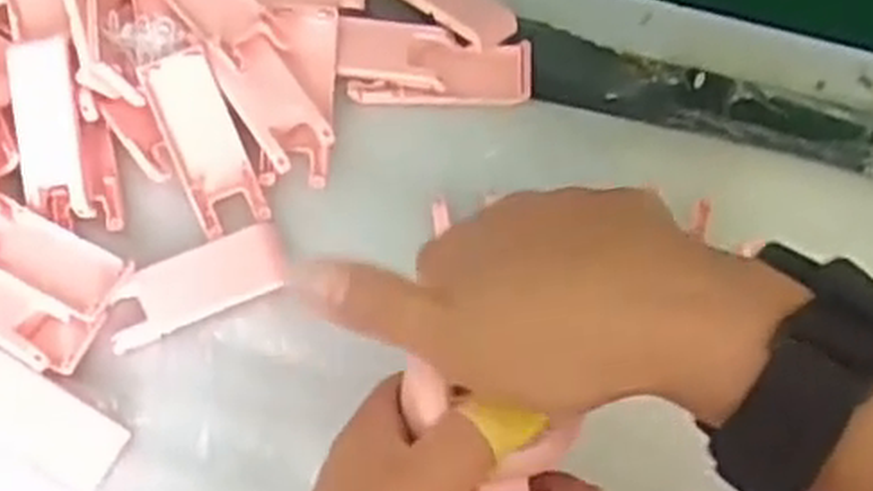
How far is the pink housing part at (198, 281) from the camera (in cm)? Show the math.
Opposite edges: (111, 338), (284, 264)
Real size ≈ 10.4 cm
Size in pixels = √((284 - 111)² + (338 - 264)²) = 188 px
Focal length ≈ 1060 px
Depth = focal length × real size / size in pixels = 1060 × 10.4 / 188 = 58.6 cm
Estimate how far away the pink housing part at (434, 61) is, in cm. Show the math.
Opposite edges: (337, 60), (530, 64)
Real size ≈ 11.3 cm
Size in pixels = √((530 - 337)² + (64 - 60)²) = 193 px
Depth = focal length × real size / size in pixels = 1060 × 11.3 / 193 = 62.1 cm
